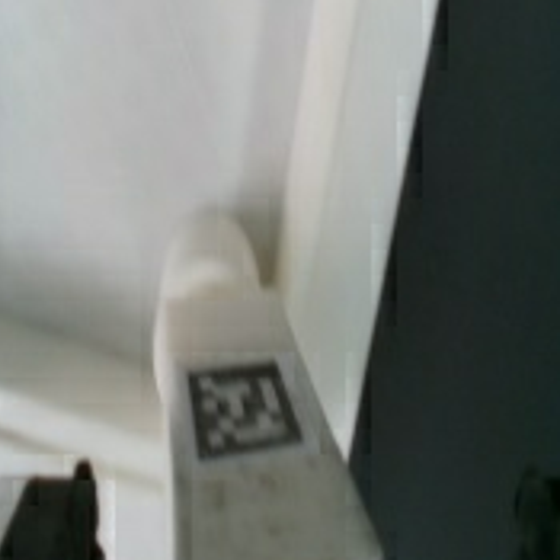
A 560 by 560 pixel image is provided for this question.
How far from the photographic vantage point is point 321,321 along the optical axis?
14.4cm

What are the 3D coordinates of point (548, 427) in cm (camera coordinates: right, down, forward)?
(10.3, 3.2, 19.7)

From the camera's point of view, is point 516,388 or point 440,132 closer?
point 440,132

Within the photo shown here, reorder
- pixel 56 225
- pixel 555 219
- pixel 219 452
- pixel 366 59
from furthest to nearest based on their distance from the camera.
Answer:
1. pixel 555 219
2. pixel 56 225
3. pixel 366 59
4. pixel 219 452

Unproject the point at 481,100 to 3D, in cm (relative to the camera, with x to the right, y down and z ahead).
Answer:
(6.6, -3.3, 16.7)

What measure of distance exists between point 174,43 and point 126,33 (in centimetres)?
1.4

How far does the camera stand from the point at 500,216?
17.6cm

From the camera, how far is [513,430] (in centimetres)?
19.6

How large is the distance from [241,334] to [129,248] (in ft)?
0.192

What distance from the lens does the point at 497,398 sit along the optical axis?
0.192m

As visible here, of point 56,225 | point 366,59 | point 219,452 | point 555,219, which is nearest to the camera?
point 219,452

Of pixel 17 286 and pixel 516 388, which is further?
pixel 516 388

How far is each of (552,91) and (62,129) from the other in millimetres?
157

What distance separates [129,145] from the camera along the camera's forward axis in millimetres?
151

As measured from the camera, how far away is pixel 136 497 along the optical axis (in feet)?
0.488

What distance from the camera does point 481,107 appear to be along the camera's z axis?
6.58 inches

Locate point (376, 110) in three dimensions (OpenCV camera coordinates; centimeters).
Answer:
(2.5, -2.5, 13.3)

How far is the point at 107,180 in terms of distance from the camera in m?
0.153

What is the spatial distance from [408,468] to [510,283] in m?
0.053

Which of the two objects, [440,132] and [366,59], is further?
[440,132]

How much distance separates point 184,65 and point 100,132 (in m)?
0.027

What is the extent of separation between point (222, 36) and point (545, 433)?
149 millimetres

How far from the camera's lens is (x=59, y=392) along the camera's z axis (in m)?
0.144
